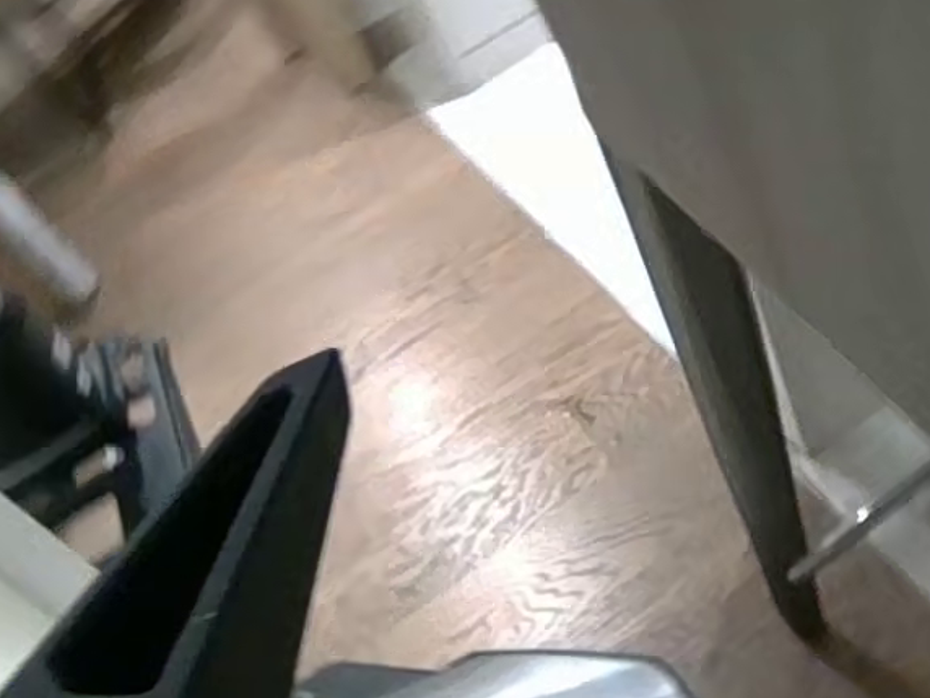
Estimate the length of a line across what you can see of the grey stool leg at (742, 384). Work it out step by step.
Real size ≈ 5.0 cm
Opposite edges: (696, 401), (769, 375)
Size in pixels = sqrt((769 - 696)^2 + (401 - 375)^2) = 77 px
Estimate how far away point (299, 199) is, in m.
1.664
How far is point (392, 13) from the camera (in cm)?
160.3
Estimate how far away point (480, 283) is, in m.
1.364
